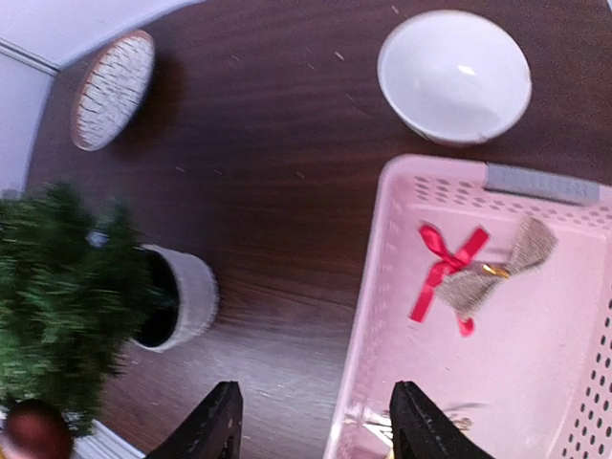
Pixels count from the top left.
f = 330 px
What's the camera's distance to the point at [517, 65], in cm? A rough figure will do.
19cm
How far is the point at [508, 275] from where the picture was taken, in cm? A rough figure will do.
22cm
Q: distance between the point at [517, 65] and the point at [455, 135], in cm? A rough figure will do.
8cm
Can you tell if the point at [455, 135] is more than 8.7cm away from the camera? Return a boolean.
true
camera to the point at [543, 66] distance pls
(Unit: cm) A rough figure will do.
23cm
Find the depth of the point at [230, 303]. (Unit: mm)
320mm
